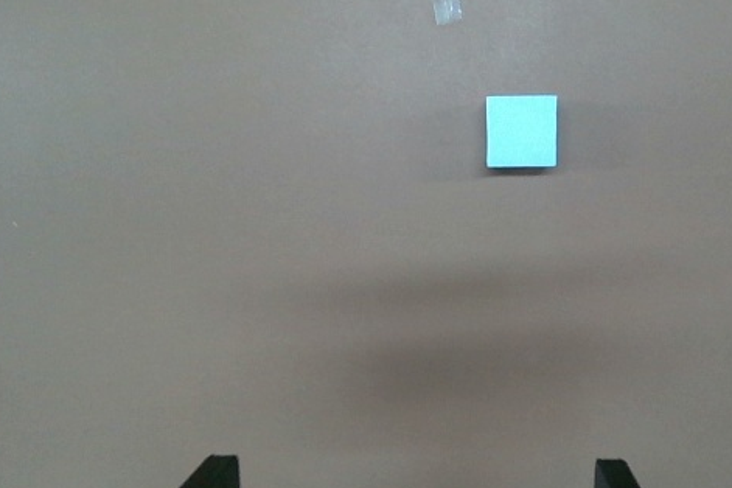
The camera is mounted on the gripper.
Q: Could a parallel gripper set to 10 cm close around the blue block? Yes or no?
A: yes
Q: How far back from the lens is the blue block? No need to be exact.
A: 52 cm
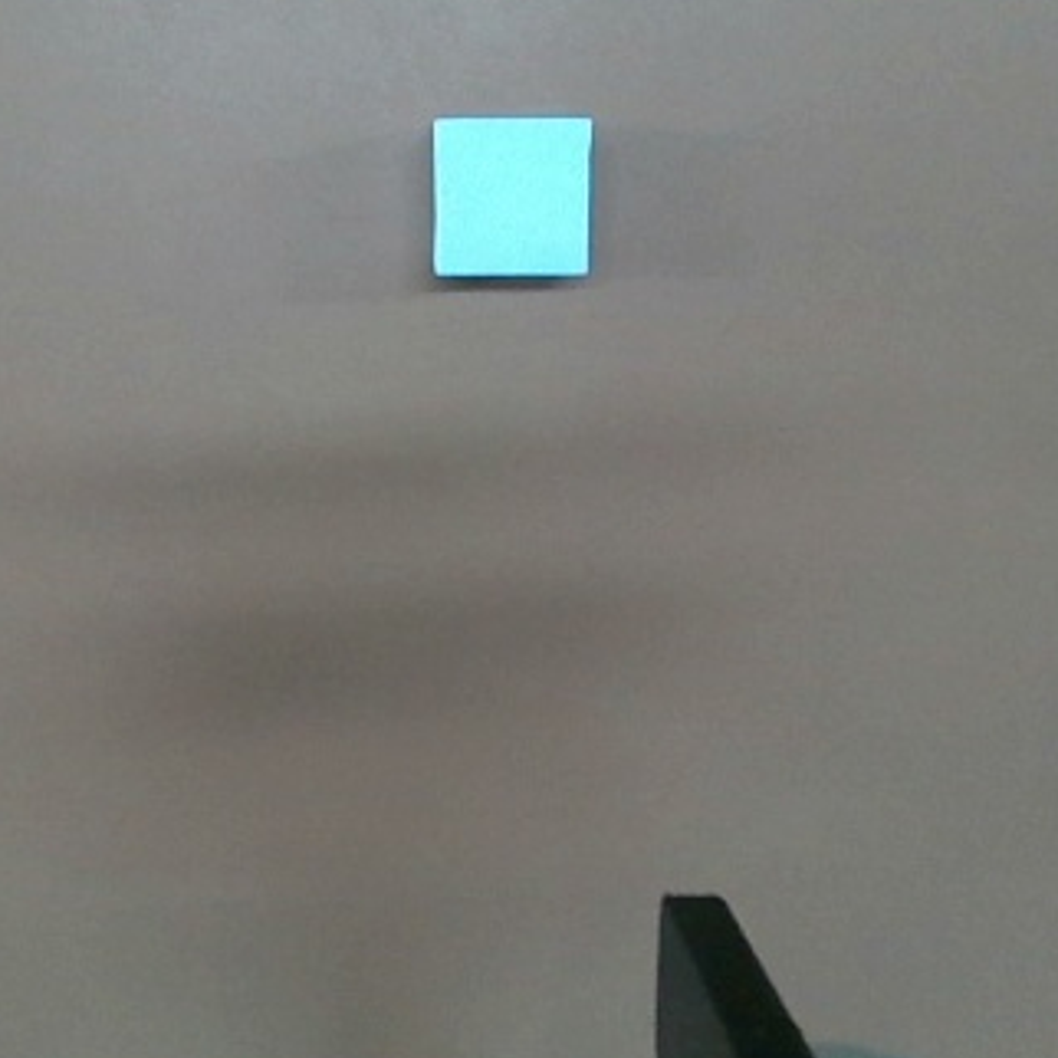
Q: How far back from the lens is the blue block? No need to be exact.
A: 50 cm
